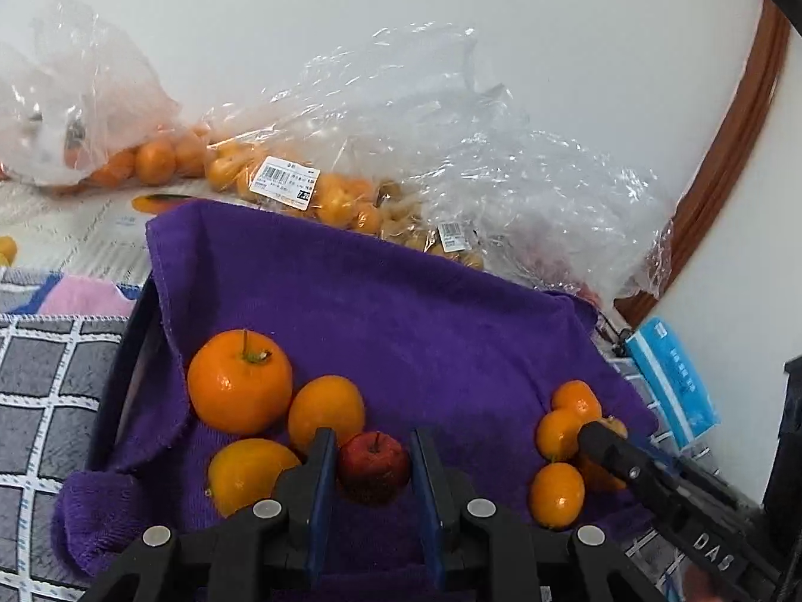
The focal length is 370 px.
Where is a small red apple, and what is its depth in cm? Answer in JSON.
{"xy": [373, 471], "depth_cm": 10.2}
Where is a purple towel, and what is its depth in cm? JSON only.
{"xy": [449, 347], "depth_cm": 24.7}
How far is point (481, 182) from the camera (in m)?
0.310
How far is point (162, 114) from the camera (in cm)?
22.2
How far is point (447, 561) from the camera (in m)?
0.066
